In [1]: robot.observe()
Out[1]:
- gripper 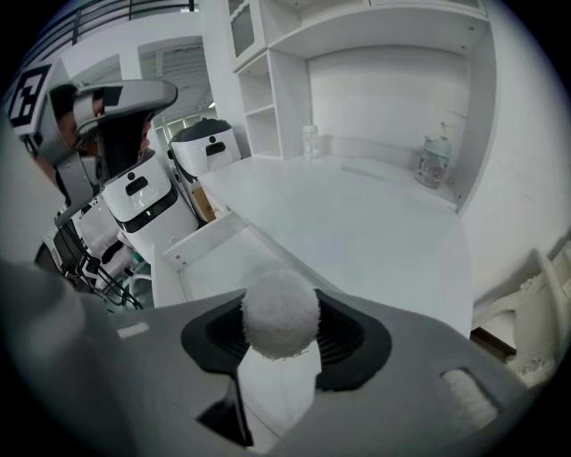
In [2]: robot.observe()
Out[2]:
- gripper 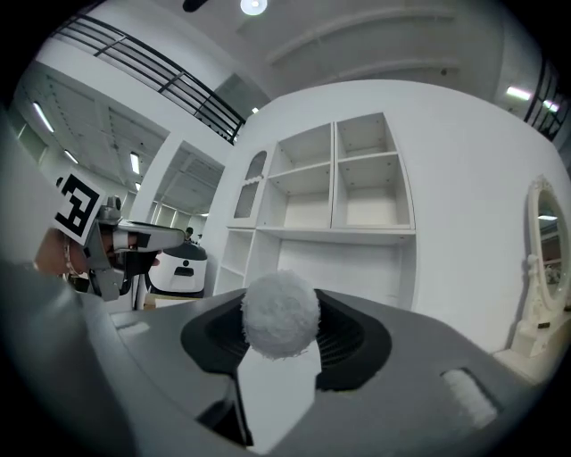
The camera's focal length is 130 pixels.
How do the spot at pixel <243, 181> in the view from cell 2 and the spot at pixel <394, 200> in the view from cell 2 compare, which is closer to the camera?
the spot at pixel <394, 200> in the view from cell 2
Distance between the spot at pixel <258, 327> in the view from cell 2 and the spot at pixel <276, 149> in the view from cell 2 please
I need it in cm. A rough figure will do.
95 centimetres
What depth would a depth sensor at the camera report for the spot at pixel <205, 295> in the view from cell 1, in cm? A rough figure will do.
28 centimetres
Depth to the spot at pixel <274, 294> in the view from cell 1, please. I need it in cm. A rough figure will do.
8 centimetres
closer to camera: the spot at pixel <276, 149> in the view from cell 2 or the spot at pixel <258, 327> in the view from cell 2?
the spot at pixel <258, 327> in the view from cell 2
